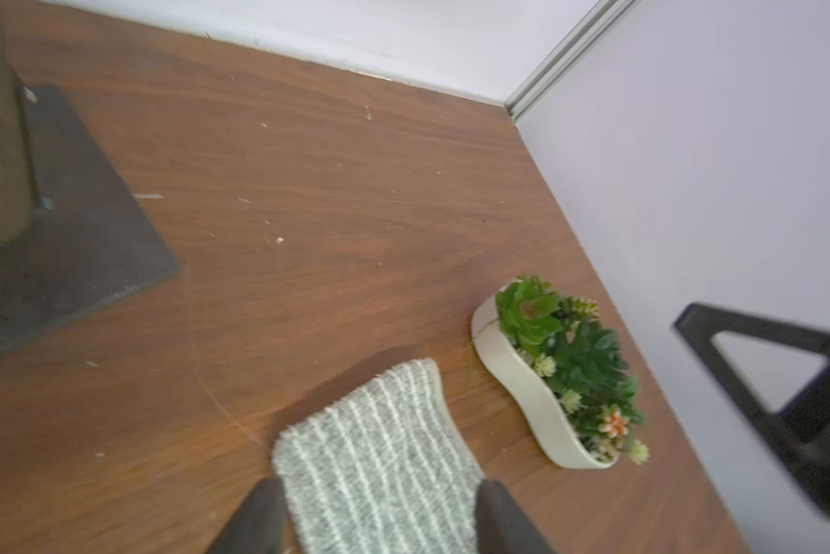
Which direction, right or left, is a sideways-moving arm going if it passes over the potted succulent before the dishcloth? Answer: Left
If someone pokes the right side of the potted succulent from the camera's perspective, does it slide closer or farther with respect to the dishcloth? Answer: Closer
